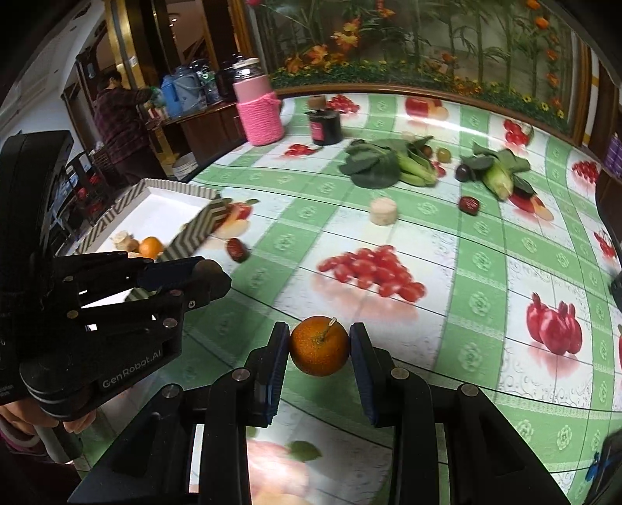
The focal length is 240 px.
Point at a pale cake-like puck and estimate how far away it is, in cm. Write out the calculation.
Position in the image: (383, 209)
Edge pixels: (369, 211), (397, 211)
Apparent size = 397 − 369 = 28 px
Real size ≈ 2.7 cm
Depth = focal length × real size ÷ apparent size = 240 × 2.7 ÷ 28 = 23.1 cm
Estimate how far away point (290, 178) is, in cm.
32.2
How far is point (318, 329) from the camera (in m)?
0.107
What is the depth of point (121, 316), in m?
0.080
